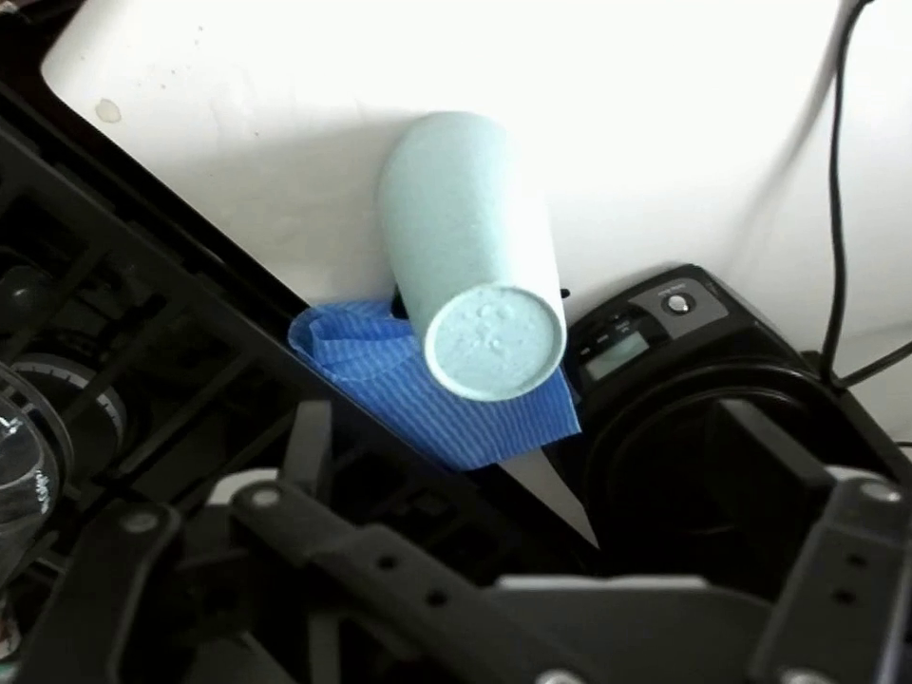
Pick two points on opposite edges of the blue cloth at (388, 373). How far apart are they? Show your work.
Physical span ≈ 18.2 cm
Opposite edges: (289, 335), (558, 438)
Span in the image = √((558 − 289)² + (438 − 335)²) = 288 px
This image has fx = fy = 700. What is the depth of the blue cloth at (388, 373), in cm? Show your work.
Depth = focal length × physical span / span in the image = 700 × 18.2 / 288 = 44.2 cm
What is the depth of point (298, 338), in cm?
44.1
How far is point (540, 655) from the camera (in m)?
0.073
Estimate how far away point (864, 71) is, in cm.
37.0
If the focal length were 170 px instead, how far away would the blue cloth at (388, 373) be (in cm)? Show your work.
Depth = focal length × physical span / span in the image = 170 × 18.2 / 288 = 10.7 cm
